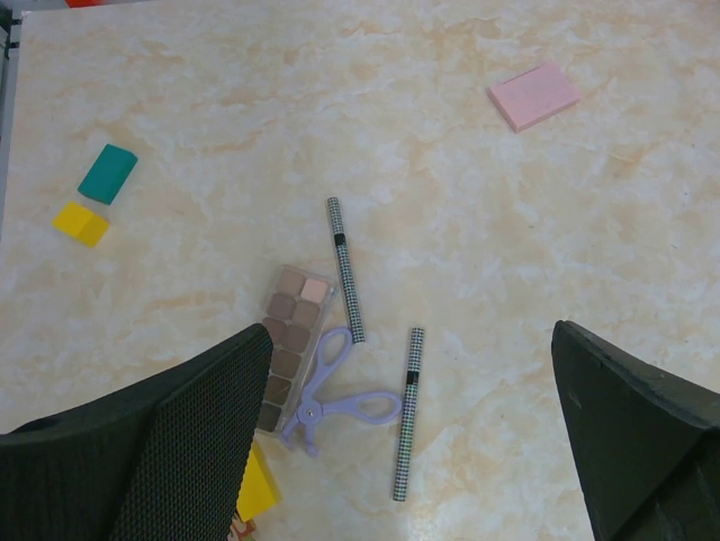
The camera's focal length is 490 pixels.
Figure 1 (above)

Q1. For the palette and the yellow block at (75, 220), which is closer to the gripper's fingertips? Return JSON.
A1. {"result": "palette"}

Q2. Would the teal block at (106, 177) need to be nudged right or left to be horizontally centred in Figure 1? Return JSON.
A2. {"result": "right"}

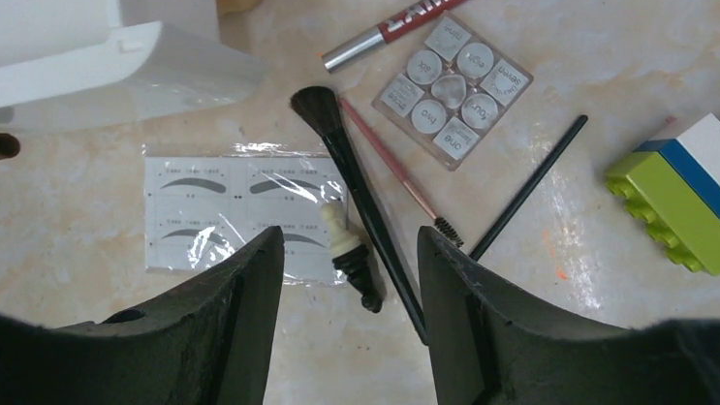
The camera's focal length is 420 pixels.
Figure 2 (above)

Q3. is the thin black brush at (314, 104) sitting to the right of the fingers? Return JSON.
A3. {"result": false}

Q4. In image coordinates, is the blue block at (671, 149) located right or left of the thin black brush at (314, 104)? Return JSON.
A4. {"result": "right"}

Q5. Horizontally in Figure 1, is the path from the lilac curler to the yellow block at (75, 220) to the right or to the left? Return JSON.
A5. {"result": "left"}

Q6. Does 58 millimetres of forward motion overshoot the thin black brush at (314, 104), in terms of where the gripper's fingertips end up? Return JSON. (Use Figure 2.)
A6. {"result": false}

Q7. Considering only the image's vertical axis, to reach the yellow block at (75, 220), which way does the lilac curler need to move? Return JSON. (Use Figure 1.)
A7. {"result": "up"}

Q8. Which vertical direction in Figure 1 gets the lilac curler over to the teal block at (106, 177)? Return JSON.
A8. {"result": "up"}

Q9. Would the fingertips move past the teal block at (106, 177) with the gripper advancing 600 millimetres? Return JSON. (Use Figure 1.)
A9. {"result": true}

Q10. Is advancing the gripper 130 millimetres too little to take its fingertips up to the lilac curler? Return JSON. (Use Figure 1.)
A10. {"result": false}

